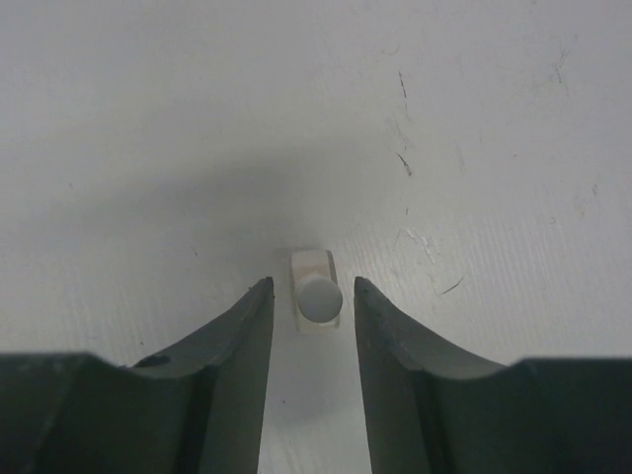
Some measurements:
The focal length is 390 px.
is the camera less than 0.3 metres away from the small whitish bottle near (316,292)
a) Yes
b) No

a

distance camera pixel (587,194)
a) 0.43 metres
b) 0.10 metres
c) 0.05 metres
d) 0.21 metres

d

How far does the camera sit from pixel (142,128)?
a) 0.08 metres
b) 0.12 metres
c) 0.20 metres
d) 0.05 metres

c

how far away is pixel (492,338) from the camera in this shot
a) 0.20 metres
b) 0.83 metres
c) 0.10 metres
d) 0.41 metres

a

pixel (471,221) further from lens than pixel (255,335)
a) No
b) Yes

b

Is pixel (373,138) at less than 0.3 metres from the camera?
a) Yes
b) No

a

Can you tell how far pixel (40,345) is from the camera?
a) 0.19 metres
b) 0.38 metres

a

